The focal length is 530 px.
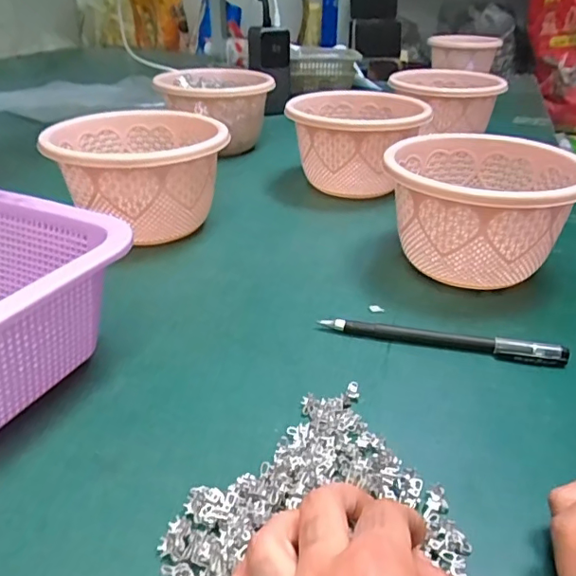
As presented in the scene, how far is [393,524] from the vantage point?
0.167 m

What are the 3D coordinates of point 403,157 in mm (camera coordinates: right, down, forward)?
(93, -105, 420)

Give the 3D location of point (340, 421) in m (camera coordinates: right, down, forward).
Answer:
(0.027, 0.069, 0.270)

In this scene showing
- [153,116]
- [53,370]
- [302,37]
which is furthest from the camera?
[302,37]

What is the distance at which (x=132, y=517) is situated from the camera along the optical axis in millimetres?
233

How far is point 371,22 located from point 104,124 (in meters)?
0.900

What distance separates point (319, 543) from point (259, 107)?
1.898ft

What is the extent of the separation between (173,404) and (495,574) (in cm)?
17.6

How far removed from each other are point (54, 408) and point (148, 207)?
0.183m

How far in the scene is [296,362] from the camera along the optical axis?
1.071 feet

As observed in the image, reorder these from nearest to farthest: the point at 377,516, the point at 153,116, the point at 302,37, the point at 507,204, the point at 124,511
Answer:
the point at 377,516 < the point at 124,511 < the point at 507,204 < the point at 153,116 < the point at 302,37

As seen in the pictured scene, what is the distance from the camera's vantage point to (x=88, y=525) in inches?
9.06

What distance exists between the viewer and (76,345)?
295mm

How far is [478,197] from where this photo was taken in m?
0.325

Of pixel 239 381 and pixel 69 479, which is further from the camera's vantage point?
pixel 239 381

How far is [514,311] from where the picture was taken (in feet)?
1.211

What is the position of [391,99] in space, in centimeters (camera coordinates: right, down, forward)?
(11.7, -21.1, 58.8)

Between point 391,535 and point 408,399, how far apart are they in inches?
5.42

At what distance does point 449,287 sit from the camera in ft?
1.297

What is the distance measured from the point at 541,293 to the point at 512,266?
4.3 centimetres

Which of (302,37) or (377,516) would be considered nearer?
(377,516)

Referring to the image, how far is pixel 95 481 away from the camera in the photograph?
9.84 inches

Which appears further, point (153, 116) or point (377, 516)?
point (153, 116)
